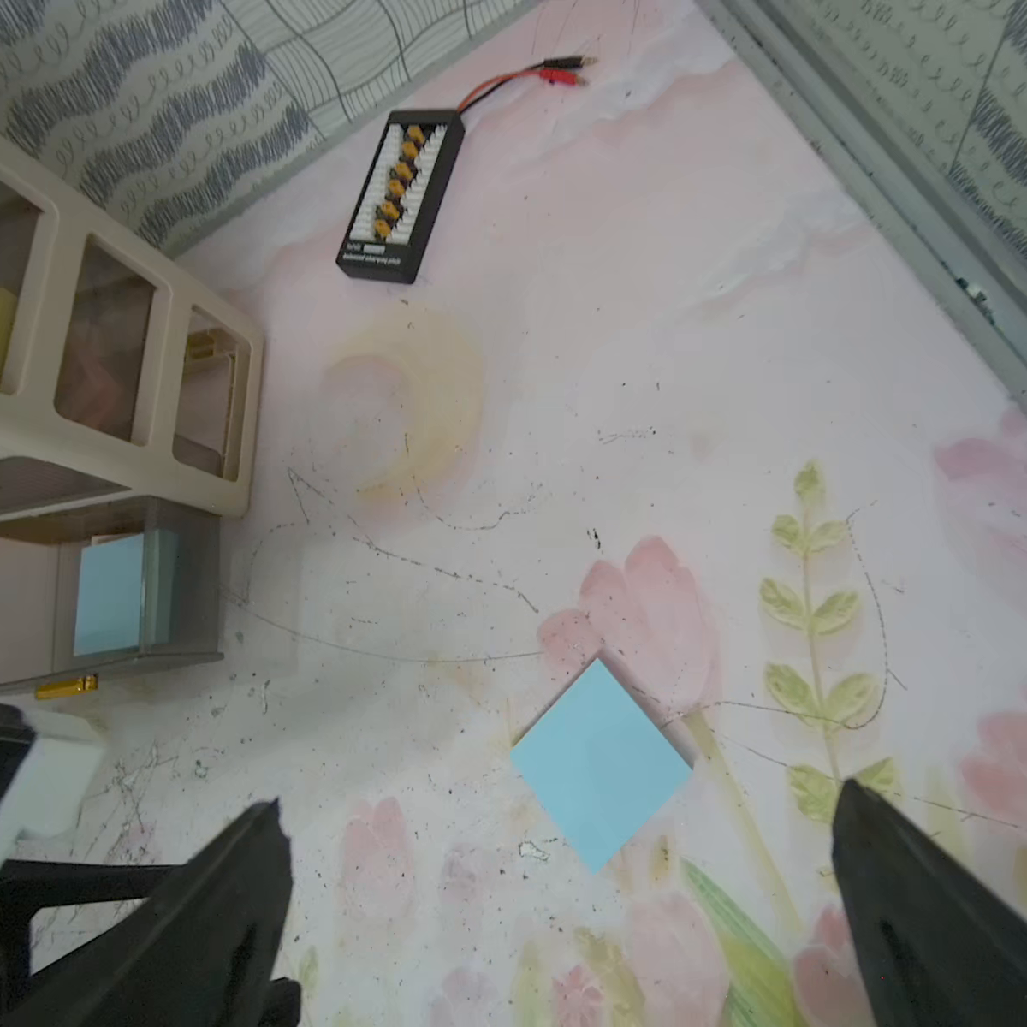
(1) The black connector board near (413, 162) — real length? Report lengths in mm. Digits only.
Solution: 147
(2) Estimate the distance between the camera and the black connector board near (413, 162). Report lengths in mm. Digits only.
Solution: 475
